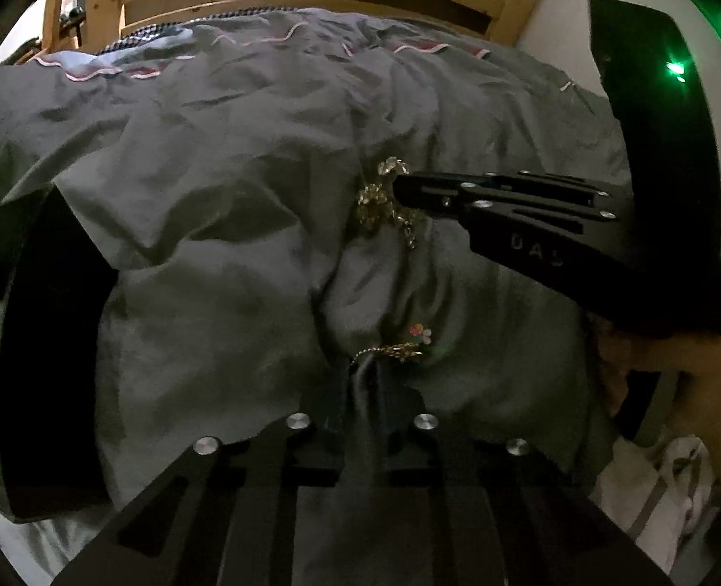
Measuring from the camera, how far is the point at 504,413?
124 mm

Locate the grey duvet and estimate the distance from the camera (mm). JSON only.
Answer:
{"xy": [223, 193], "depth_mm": 116}

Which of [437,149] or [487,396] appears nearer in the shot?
[487,396]

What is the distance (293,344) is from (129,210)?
107mm

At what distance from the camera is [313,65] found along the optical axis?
0.183 m

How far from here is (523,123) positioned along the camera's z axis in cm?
21.8

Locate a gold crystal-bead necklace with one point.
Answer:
(383, 203)

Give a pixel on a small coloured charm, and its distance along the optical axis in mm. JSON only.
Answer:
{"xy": [420, 334], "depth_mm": 134}

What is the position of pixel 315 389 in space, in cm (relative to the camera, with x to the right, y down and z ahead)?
(-1.6, 3.4, 9.9)

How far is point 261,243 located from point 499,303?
12.6 cm

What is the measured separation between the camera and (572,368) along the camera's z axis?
0.427 ft

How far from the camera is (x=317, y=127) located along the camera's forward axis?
0.146 meters

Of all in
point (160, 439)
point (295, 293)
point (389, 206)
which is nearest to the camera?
point (160, 439)

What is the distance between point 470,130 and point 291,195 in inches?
6.96

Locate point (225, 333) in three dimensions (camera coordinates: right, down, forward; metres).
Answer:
(-0.048, 0.014, 0.096)

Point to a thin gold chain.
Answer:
[390, 351]

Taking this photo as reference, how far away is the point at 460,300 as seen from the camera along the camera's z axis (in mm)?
149

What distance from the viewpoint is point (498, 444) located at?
0.069 metres

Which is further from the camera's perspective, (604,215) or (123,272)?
(123,272)

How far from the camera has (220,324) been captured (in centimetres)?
9.7

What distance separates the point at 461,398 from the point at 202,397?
10.9cm
